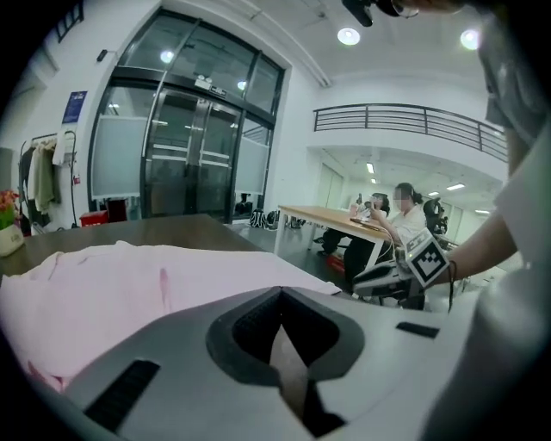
what's the gap in depth from point column 160, row 197 to point column 380, row 179
Just about 317 centimetres.
How far does point column 348, row 158 sit from point column 351, row 220?
Approximately 430 centimetres.
What's nearer the camera in this picture, point column 268, row 158 or point column 348, row 158?
Point column 268, row 158 is closest.
How far is point column 268, row 158 to point column 380, row 179?
About 526 centimetres, straight-line.
What is the direct line distance between point column 330, row 189 and point column 160, row 197?
Roughly 604 centimetres in a straight line.
Point column 375, row 187 or point column 351, row 220: which one is farther away from the camera?
point column 375, row 187
More than 400 centimetres between the camera and point column 330, row 189? Reply YES or NO.
YES
